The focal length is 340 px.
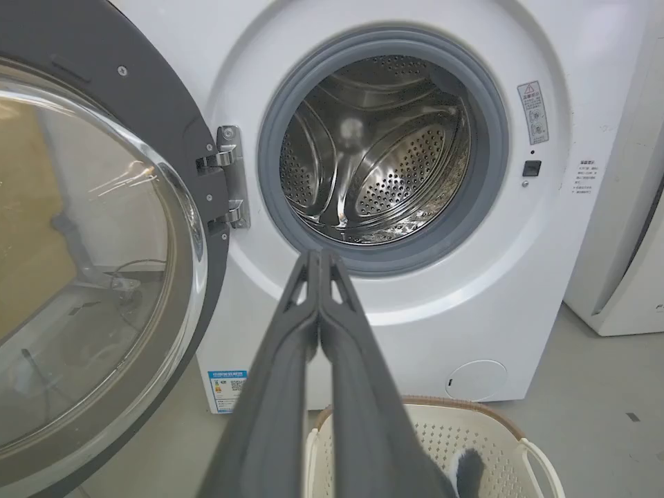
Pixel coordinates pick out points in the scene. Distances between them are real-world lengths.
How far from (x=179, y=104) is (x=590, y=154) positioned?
1.649 feet

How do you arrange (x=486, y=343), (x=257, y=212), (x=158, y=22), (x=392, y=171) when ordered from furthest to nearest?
1. (x=392, y=171)
2. (x=486, y=343)
3. (x=257, y=212)
4. (x=158, y=22)

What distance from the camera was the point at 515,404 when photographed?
68.5 centimetres

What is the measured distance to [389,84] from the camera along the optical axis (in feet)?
2.297

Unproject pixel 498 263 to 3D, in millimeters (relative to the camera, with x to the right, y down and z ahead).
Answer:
(255, 22, 524)

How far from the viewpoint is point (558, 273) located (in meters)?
0.523

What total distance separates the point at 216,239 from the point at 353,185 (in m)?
0.497

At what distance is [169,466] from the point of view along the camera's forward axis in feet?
1.900

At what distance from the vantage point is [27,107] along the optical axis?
20.9cm

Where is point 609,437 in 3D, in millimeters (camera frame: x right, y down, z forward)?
(512, 349, 613)

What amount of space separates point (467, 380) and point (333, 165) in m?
0.542

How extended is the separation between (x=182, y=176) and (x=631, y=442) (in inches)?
33.93

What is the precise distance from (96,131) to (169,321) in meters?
0.191

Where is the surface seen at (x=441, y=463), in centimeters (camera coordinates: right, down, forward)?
(16.1, 31.7, 50.0)

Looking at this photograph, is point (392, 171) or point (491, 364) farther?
point (392, 171)

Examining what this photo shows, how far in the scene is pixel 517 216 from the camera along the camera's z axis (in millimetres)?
494

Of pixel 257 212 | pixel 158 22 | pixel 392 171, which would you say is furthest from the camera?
pixel 392 171

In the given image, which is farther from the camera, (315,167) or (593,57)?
(315,167)

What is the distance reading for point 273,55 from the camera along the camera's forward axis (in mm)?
387

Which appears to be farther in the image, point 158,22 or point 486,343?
point 486,343

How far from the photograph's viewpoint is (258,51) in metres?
0.384

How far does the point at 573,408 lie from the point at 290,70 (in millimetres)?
800

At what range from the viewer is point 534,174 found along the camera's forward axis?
46.5cm
